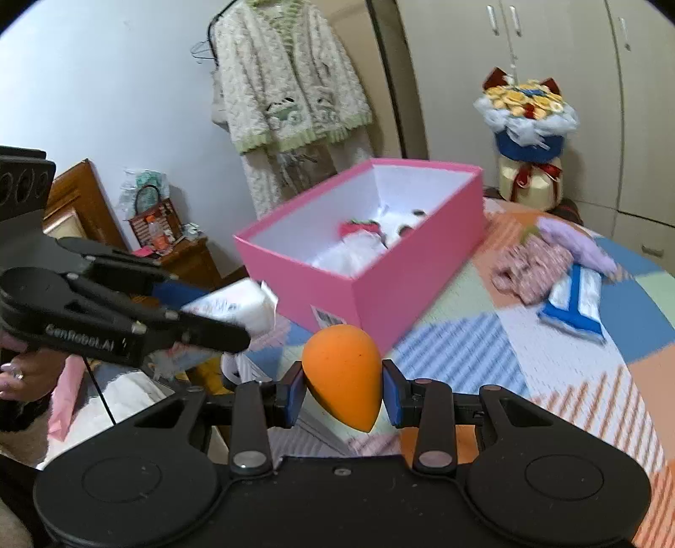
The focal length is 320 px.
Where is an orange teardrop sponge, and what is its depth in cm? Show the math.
Pixel: (341, 358)
Edges: (341, 324), (341, 421)
Apparent span = 421 - 324 = 97 px
Actual span ~ 4.2 cm
Distance from the camera = focal length * actual span / apparent span = 320 * 4.2 / 97 = 13.9 cm
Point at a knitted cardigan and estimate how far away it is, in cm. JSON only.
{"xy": [291, 86], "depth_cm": 91.2}
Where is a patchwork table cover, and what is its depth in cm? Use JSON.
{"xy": [479, 337], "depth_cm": 30.4}
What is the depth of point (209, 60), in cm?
116.4
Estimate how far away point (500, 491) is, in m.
0.044
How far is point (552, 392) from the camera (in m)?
0.230
